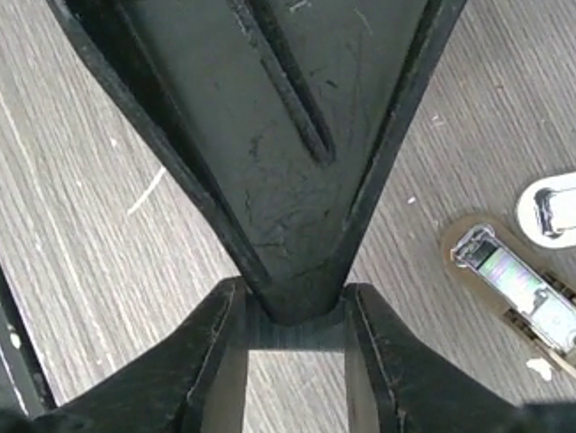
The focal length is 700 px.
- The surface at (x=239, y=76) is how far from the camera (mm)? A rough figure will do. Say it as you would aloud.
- One hundred thirteen millimetres
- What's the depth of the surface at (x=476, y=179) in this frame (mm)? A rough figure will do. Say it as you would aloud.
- Two hundred seventy-six millimetres
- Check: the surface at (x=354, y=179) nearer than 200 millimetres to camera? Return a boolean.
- True
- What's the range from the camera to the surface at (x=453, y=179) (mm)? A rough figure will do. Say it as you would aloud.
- Two hundred seventy-eight millimetres
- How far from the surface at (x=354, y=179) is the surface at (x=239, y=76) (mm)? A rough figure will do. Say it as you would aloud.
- Twenty-six millimetres
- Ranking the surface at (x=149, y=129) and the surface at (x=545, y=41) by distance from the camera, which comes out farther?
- The surface at (x=545, y=41)
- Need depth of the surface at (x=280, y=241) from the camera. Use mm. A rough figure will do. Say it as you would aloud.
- One hundred twenty-seven millimetres
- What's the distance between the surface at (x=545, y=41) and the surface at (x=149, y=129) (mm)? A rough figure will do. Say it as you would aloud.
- Two hundred thirteen millimetres
